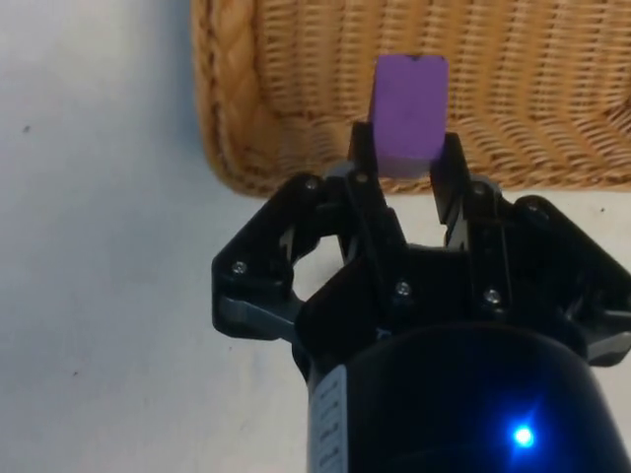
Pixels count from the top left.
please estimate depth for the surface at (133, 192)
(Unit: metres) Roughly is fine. 0.38 metres.
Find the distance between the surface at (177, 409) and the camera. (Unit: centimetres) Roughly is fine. 47 centimetres.
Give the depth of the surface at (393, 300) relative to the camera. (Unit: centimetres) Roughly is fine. 13 centimetres.
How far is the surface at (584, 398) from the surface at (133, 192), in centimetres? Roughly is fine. 32 centimetres.
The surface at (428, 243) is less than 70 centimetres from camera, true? Yes.
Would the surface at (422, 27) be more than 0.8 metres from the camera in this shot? No.
